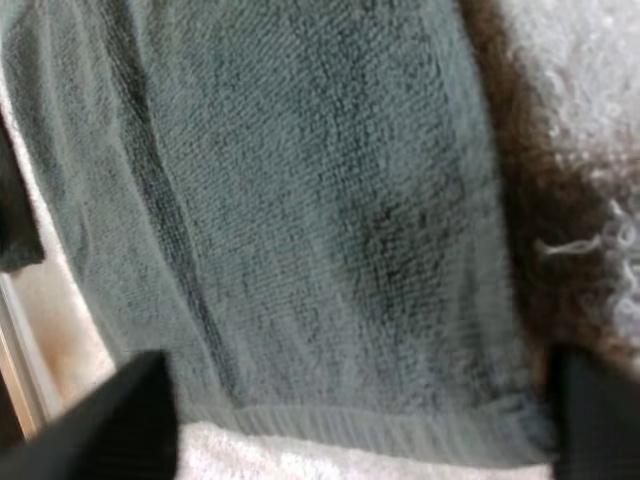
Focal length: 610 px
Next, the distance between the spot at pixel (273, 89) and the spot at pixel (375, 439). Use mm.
~105 mm
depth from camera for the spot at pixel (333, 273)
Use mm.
~170 mm
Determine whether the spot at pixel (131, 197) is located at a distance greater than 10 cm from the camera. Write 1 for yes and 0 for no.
1
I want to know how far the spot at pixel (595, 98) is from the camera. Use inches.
~4.4 in
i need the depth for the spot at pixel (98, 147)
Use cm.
~26.1 cm
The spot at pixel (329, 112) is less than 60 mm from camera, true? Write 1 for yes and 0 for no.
0
